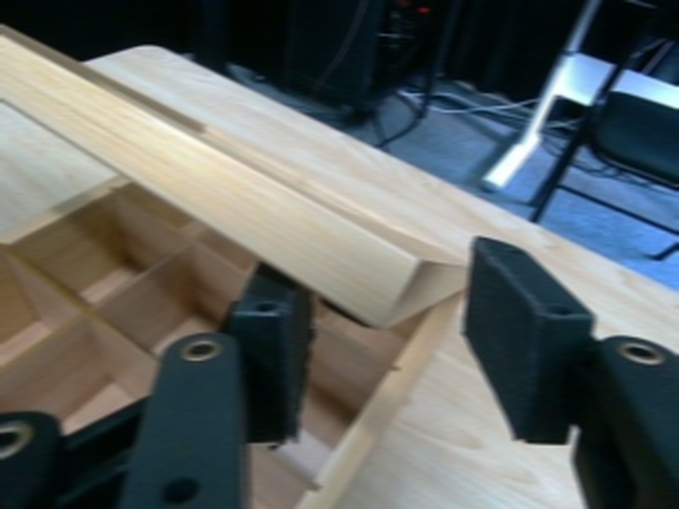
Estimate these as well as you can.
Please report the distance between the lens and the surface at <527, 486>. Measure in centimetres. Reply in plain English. 27.1 cm from the camera.
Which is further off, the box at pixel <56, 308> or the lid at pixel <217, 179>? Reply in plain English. The box lies farther out.
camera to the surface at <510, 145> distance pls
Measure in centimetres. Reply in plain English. The depth is 181.0 cm.
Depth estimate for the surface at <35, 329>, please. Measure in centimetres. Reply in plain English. That's 28.7 cm.
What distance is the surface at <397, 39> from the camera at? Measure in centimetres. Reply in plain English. The surface at <397, 39> sits about 175.1 cm away.
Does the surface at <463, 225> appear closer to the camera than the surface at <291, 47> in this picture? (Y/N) Y.
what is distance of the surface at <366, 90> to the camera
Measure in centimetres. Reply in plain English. That's 163.6 cm.
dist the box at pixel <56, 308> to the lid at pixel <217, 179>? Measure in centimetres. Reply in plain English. About 21.8 cm.
